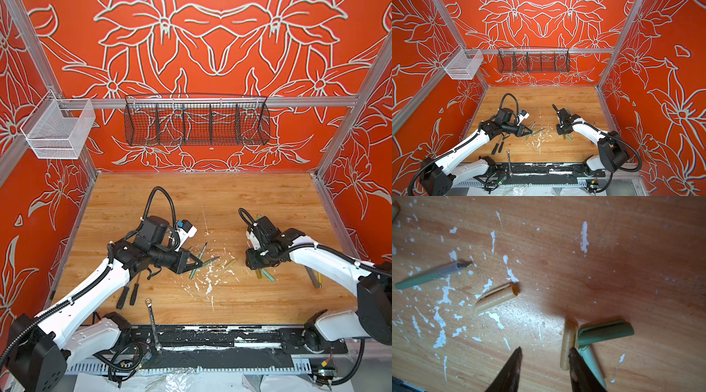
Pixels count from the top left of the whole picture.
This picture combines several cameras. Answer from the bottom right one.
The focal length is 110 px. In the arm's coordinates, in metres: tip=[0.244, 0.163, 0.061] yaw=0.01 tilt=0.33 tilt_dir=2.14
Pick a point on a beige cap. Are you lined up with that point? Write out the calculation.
Beige cap: at (567, 345)
Going straight down, the gripper lands at: (550, 326)
Gap right in the picture ≈ 0.021 m
Gap up in the picture ≈ -0.017 m
Picture right, in the arm's axes = (cos(yaw), sin(yaw)) = (cos(0.01), sin(0.01)) = (1.000, 0.010)
Picture up, in the arm's axes = (-sin(yaw), cos(yaw)) = (-0.010, 1.000)
Move = gap right · picture right + gap up · picture up = 0.021 · (1.000, 0.010) + (-0.017) · (-0.010, 1.000) = (0.021, -0.017) m
Goal = tip + move = (0.244, 0.163) + (0.021, -0.017) = (0.265, 0.146) m
Distance to move = √(0.021² + (-0.017)²) = 0.027 m
Lined up (within 0.02 m)? 0.027 ≥ 0.02, so no
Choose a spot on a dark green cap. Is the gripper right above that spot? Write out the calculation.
Dark green cap: at (606, 332)
Going straight down, the gripper lands at: (550, 326)
Gap right in the picture ≈ 0.062 m
Gap up in the picture ≈ 0.002 m
Picture right, in the arm's axes = (cos(yaw), sin(yaw)) = (cos(0.01), sin(0.01)) = (1.000, 0.010)
Picture up, in the arm's axes = (-sin(yaw), cos(yaw)) = (-0.010, 1.000)
Move = gap right · picture right + gap up · picture up = 0.062 · (1.000, 0.010) + 0.002 · (-0.010, 1.000) = (0.062, 0.003) m
Goal = tip + move = (0.244, 0.163) + (0.062, 0.003) = (0.306, 0.166) m
Distance to move = √(0.062² + 0.003²) = 0.062 m
Lined up (within 0.02 m)? 0.062 ≥ 0.02, so no
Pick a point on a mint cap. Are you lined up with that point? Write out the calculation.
Mint cap: at (590, 362)
Going straight down, the gripper lands at: (550, 326)
Gap right in the picture ≈ 0.049 m
Gap up in the picture ≈ -0.034 m
Picture right, in the arm's axes = (cos(yaw), sin(yaw)) = (cos(0.01), sin(0.01)) = (1.000, 0.010)
Picture up, in the arm's axes = (-sin(yaw), cos(yaw)) = (-0.010, 1.000)
Move = gap right · picture right + gap up · picture up = 0.049 · (1.000, 0.010) + (-0.034) · (-0.010, 1.000) = (0.049, -0.034) m
Goal = tip + move = (0.244, 0.163) + (0.049, -0.034) = (0.293, 0.129) m
Distance to move = √(0.049² + (-0.034)²) = 0.060 m
Lined up (within 0.02 m)? 0.060 ≥ 0.02, so no
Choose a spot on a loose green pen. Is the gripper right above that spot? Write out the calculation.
Loose green pen: at (431, 275)
Going straight down, the gripper lands at: (550, 326)
Gap right in the picture ≈ -0.153 m
Gap up in the picture ≈ 0.060 m
Picture right, in the arm's axes = (cos(yaw), sin(yaw)) = (cos(0.01), sin(0.01)) = (1.000, 0.010)
Picture up, in the arm's axes = (-sin(yaw), cos(yaw)) = (-0.010, 1.000)
Move = gap right · picture right + gap up · picture up = -0.153 · (1.000, 0.010) + 0.060 · (-0.010, 1.000) = (-0.154, 0.058) m
Goal = tip + move = (0.244, 0.163) + (-0.154, 0.058) = (0.090, 0.221) m
Distance to move = √((-0.154)² + 0.058²) = 0.165 m
Lined up (within 0.02 m)? 0.165 ≥ 0.02, so no
